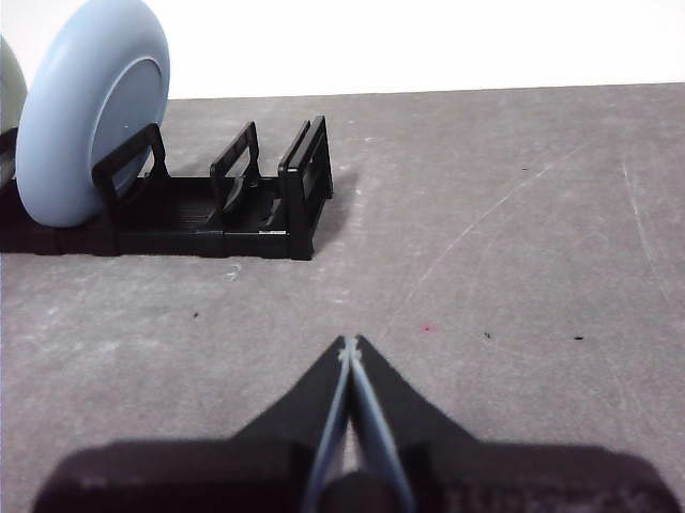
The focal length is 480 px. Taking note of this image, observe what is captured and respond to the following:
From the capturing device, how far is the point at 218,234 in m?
0.389

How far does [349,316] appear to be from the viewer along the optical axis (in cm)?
32.6

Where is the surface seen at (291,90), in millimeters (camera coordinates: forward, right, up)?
(775, -95, 265)

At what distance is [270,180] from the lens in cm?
46.9

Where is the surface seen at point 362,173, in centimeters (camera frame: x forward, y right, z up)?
(51.2, 1.2, 8.7)

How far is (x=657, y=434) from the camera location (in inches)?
9.37

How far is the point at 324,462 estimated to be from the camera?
86mm

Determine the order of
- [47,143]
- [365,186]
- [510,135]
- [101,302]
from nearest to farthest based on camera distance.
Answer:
[47,143] → [101,302] → [365,186] → [510,135]

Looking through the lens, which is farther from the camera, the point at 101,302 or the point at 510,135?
the point at 510,135

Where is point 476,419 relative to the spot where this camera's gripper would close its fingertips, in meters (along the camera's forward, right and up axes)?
(0.118, 0.066, -0.060)

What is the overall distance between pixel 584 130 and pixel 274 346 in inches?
17.97

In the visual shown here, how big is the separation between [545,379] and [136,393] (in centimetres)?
23.3

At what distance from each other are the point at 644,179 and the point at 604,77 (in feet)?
1.044

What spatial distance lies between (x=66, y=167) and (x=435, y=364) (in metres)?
0.284

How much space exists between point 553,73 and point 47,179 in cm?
65.9

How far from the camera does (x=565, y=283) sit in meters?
0.336

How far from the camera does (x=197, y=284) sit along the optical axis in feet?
1.206

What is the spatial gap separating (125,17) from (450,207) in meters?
0.295

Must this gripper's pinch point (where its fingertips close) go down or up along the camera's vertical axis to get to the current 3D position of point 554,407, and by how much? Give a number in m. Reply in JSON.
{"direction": "down", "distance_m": 0.054}

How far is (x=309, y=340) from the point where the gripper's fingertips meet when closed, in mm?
180

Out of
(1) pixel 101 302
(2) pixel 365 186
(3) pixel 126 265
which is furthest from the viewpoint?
(2) pixel 365 186

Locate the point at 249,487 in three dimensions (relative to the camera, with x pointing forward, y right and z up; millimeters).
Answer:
(52, -11, -25)

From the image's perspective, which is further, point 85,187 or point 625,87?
point 625,87

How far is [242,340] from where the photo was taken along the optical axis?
0.313m

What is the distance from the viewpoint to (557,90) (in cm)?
69.4

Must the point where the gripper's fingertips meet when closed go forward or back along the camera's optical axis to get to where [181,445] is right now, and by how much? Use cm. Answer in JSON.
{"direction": "back", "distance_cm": 7.7}
